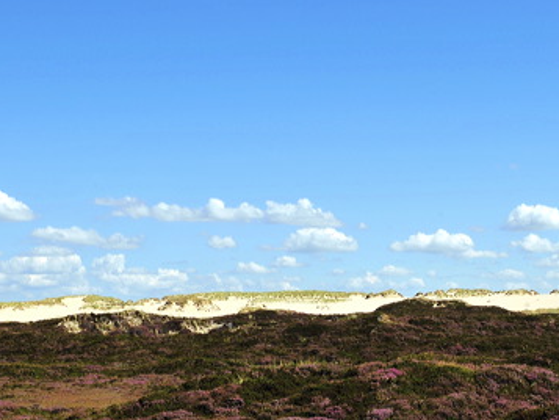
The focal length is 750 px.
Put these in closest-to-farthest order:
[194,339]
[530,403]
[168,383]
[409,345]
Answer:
[530,403] → [168,383] → [409,345] → [194,339]

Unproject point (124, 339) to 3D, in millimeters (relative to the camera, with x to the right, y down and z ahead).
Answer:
(-15906, 13730, 80418)

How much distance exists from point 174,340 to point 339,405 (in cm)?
4321

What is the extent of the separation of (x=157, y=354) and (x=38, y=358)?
11021 millimetres

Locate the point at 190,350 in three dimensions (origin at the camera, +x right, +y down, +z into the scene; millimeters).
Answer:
(-8326, 13534, 72421)

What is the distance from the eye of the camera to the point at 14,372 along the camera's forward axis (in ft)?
207

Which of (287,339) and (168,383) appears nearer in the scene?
(168,383)

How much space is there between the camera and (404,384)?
40.6 m

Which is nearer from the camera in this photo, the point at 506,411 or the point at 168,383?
the point at 506,411

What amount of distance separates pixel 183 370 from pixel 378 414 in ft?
92.5

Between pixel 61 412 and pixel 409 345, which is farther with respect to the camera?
pixel 409 345

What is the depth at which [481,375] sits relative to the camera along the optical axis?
140 feet

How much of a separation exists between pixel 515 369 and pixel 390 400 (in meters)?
10.9

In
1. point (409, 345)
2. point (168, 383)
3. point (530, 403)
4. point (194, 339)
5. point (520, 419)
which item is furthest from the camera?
point (194, 339)

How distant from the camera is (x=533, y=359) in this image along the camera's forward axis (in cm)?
5252

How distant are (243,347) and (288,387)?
1104 inches

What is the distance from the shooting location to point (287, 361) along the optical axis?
61.6 m

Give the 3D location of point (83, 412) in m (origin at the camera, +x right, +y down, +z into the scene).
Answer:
(-10.72, 11.38, 42.72)

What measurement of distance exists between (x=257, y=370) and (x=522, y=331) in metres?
35.8

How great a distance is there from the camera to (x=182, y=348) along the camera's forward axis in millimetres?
73748

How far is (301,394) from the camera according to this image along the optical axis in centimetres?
4129

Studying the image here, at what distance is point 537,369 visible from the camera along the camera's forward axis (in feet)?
150

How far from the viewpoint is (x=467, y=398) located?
37997 mm
